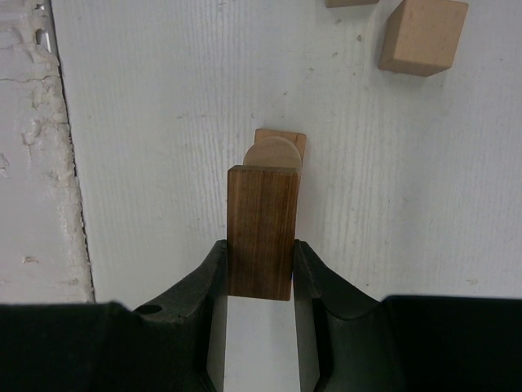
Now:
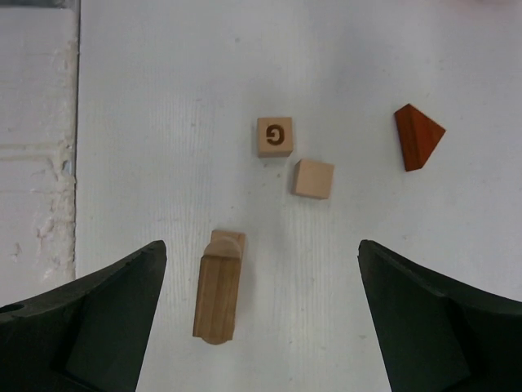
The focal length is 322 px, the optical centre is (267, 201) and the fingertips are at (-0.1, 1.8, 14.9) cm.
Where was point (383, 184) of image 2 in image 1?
out of view
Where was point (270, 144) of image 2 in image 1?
out of view
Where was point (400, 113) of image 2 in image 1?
out of view
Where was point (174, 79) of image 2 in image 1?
out of view
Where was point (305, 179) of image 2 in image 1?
[411, 34]
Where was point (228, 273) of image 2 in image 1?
[277, 195]
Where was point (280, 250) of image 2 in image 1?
[358, 157]
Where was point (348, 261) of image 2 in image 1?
[462, 176]
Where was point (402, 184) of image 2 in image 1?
out of view
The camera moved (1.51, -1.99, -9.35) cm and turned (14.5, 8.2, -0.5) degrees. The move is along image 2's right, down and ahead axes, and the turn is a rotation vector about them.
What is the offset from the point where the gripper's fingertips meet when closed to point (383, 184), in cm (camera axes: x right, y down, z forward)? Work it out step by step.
Match in image 1: out of view, so can't triangulate
Depth ≈ 30.4 cm
Right of the camera = (x - centre x) × depth / focal length = (383 - 267) × 30.4 / 322 = 11.0 cm
Down from the camera = (y - centre y) × depth / focal length = (184 - 201) × 30.4 / 322 = -1.6 cm
From the fingertips = (right, down, depth) - fingertips = (11.0, -1.6, 30.4) - (-0.1, 1.8, 14.9) = (11.1, -3.4, 15.5) cm
Would the fingertips close on that exact spot? no
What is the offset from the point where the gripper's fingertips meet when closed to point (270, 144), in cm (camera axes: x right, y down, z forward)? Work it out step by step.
Match in image 1: out of view, so can't triangulate
Depth ≈ 27.1 cm
Right of the camera = (x - centre x) × depth / focal length = (270 - 267) × 27.1 / 322 = 0.3 cm
Down from the camera = (y - centre y) × depth / focal length = (144 - 201) × 27.1 / 322 = -4.8 cm
From the fingertips = (right, down, depth) - fingertips = (0.3, -4.8, 27.1) - (-0.1, 1.8, 14.9) = (0.4, -6.6, 12.2) cm
Would the fingertips close on that exact spot? no
